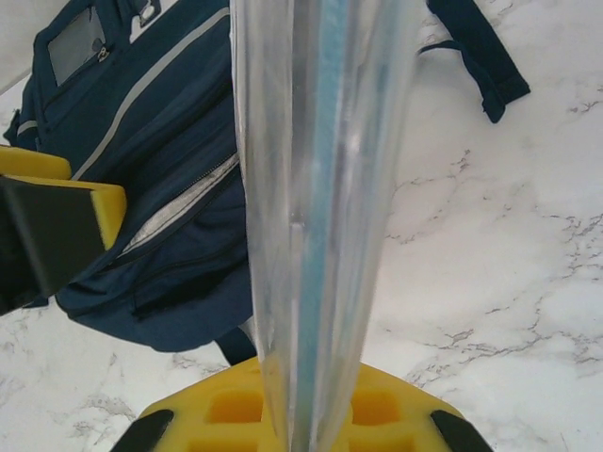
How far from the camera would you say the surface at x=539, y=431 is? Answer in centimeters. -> The camera is 21.9 centimeters from the surface at x=539, y=431.
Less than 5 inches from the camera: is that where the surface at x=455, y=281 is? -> Nope.
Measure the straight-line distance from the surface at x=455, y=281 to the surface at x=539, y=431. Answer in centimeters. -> That's roughly 9.9 centimeters.
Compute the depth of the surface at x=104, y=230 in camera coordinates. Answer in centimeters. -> The surface at x=104, y=230 sits about 17.0 centimeters away.
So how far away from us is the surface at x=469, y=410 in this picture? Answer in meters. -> Around 0.236 meters.
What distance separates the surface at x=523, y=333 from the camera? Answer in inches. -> 9.0 inches.
